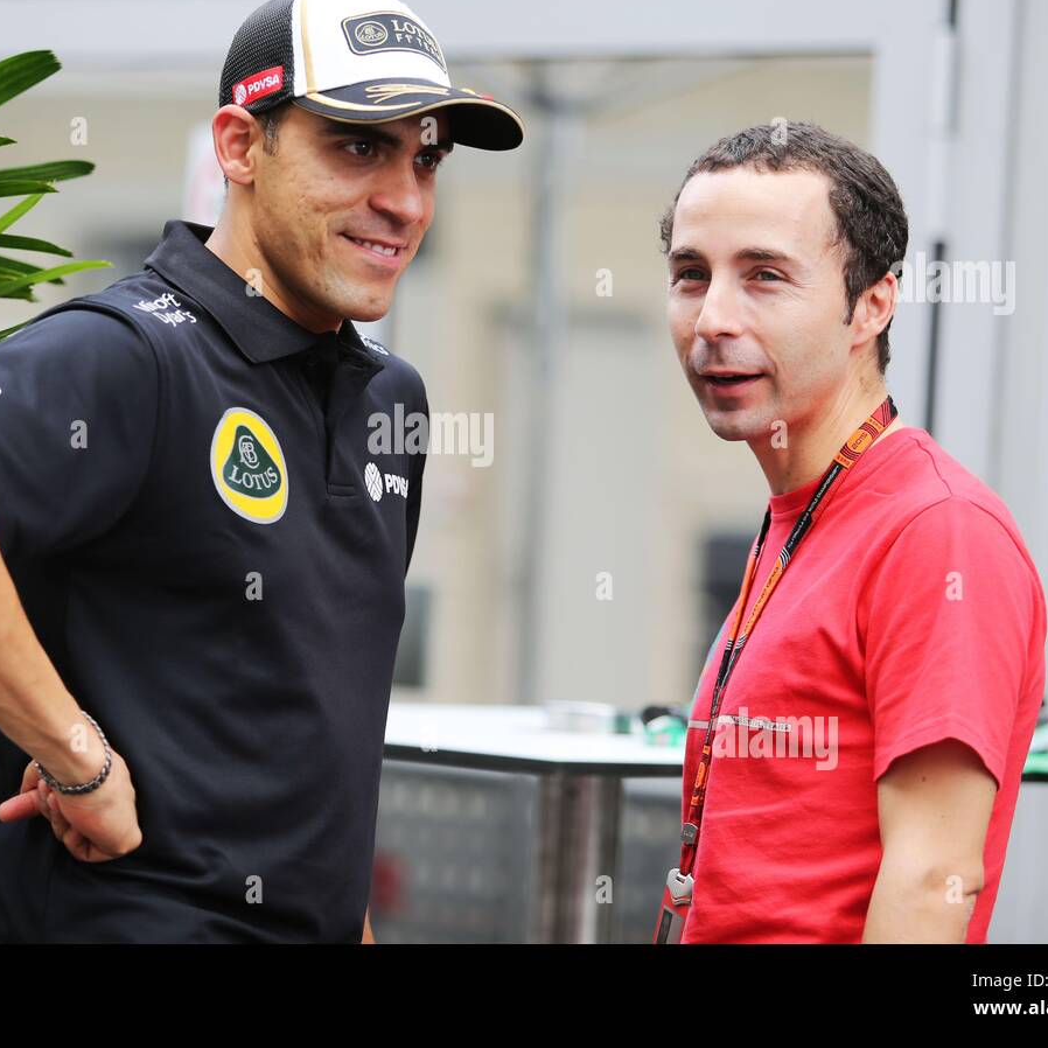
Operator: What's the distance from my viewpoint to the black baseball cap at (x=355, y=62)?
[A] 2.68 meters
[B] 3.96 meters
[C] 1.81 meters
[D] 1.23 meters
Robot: C
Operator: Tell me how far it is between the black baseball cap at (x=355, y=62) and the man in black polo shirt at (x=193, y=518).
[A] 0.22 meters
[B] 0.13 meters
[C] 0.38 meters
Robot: C
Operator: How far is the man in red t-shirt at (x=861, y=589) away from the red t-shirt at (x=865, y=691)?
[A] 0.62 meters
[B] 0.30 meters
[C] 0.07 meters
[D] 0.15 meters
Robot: C
